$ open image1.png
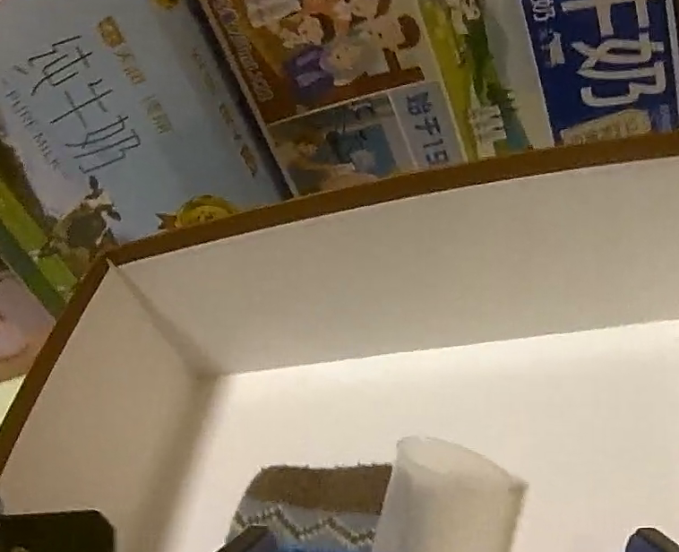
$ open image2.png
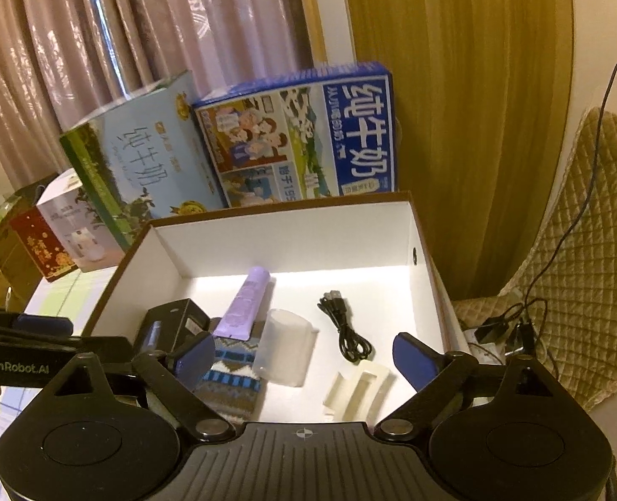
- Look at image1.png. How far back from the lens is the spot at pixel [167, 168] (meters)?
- 0.421 m from the camera.
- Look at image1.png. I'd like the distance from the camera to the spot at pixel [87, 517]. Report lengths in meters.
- About 0.176 m.
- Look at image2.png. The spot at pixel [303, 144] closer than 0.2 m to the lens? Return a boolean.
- False
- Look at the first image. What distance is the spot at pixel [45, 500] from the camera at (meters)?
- Maybe 0.303 m.
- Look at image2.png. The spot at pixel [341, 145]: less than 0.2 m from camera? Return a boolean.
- False
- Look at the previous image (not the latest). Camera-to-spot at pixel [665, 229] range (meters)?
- About 0.287 m.
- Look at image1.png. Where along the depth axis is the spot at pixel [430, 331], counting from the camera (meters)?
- I'd estimate 0.369 m.
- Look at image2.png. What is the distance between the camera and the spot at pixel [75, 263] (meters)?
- Roughly 0.538 m from the viewpoint.
